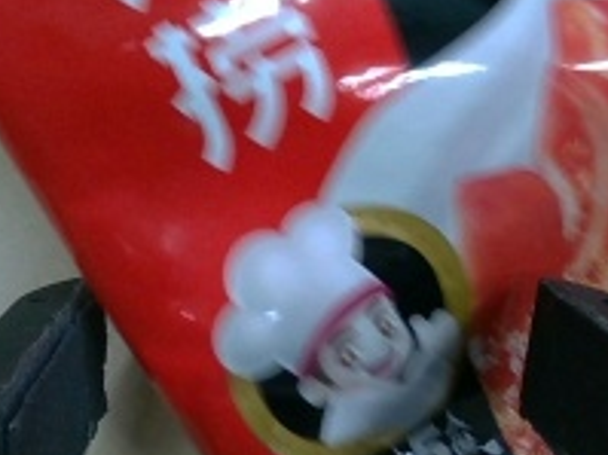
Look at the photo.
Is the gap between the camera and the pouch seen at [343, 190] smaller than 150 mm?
yes

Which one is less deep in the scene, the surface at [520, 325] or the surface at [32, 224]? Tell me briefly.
The surface at [520, 325].

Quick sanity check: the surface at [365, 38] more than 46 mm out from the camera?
yes

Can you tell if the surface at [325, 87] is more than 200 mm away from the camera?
no

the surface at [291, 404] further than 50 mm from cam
yes

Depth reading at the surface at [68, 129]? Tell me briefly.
The depth is 78 mm.

